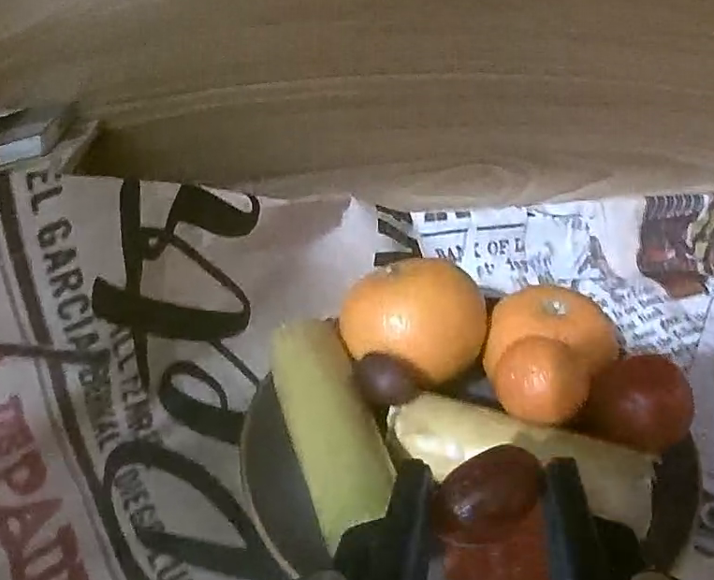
Question: Could you figure out which of point (x=141, y=400) and point (x=338, y=440) is farther away?
Answer: Point (x=141, y=400)

Question: In this picture, how far from the camera is point (x=696, y=471)?
Answer: 20.4 centimetres

Question: Please determine how far apart point (x=351, y=357) and point (x=338, y=440) are.
Answer: 5.5 centimetres

Question: Find the depth of point (x=325, y=335).
Answer: 24.6 centimetres

